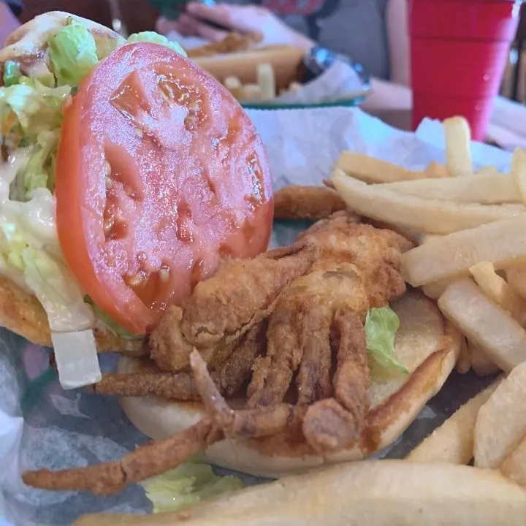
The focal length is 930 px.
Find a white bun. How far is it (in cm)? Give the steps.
Location: (385, 393)
Edge pixels: (145, 434), (455, 361)
Apparent size = √((455 − 145)² + (434 − 361)²) = 318 px
Physical size ≈ 10.5 cm
Distance = focal length × physical size ÷ apparent size = 930 × 10.5 ÷ 318 = 30.7 cm
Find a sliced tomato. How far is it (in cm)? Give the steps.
Location: (156, 183)
Edge pixels: (147, 330), (165, 47)
Apparent size = √((165 − 147)² + (330 − 47)²) = 284 px
Physical size ≈ 9.8 cm
Distance = focal length × physical size ÷ apparent size = 930 × 9.8 ÷ 284 = 32.1 cm
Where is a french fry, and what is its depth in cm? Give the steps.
Location: (416, 207)
Edge pixels: (336, 188), (524, 216)
Apparent size = √((524 − 336)² + (216 − 188)²) = 190 px
Physical size ≈ 7.2 cm
Distance = focal length × physical size ÷ apparent size = 930 × 7.2 ÷ 190 = 35.2 cm
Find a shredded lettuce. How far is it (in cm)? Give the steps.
Location: (187, 486)
Edge pixels: (146, 494), (240, 480)
Apparent size = √((240 − 146)² + (494 − 480)²) = 95 px
Physical size ≈ 3.1 cm
Distance = focal length × physical size ÷ apparent size = 930 × 3.1 ÷ 95 = 30.3 cm
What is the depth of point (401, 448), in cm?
32.0
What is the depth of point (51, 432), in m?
0.33
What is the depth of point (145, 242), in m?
0.31
